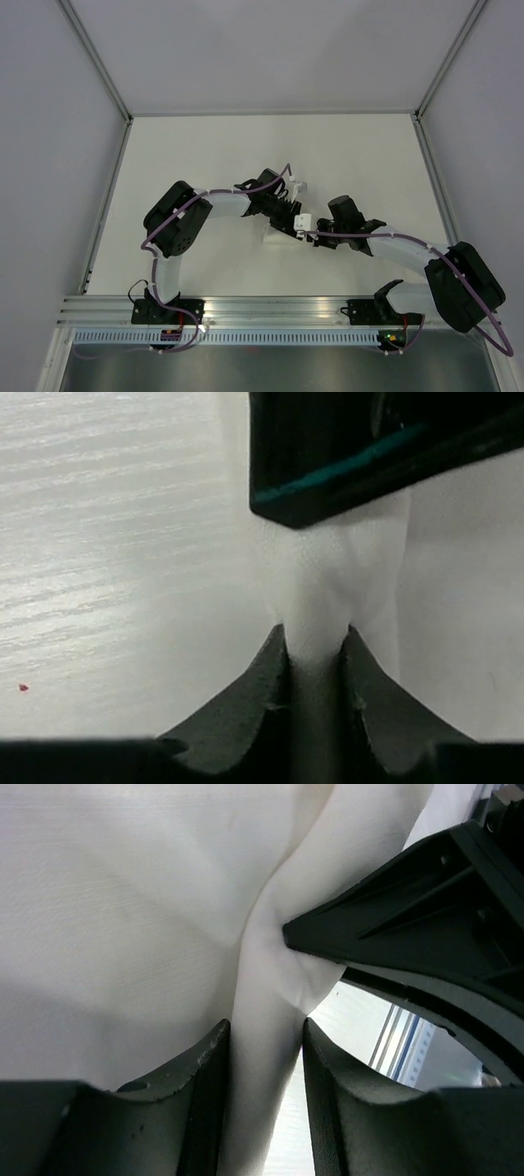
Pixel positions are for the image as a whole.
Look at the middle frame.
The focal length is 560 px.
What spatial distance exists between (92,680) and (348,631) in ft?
0.229

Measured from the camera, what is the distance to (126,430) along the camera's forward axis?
0.145 meters

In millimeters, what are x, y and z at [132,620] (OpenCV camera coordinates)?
(-34, 8, 154)

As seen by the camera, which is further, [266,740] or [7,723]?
[7,723]

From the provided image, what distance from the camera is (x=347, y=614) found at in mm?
153

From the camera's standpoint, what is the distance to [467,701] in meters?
0.171

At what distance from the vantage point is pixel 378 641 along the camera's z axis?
0.529 feet

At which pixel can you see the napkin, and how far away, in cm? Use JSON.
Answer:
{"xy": [511, 596], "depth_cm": 16.6}

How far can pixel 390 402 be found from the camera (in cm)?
8.6

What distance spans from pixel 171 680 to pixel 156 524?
4.3 centimetres

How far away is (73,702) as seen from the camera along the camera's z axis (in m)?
0.157

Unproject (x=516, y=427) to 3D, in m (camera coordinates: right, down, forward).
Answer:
(0.036, -0.023, 0.075)

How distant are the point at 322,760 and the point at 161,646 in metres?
0.055

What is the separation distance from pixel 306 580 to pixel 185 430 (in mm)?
50

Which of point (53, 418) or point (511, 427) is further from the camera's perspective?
point (53, 418)

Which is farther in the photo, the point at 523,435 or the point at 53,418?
the point at 53,418

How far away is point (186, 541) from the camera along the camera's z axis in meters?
0.152

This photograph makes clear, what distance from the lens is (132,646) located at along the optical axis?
6.12 inches
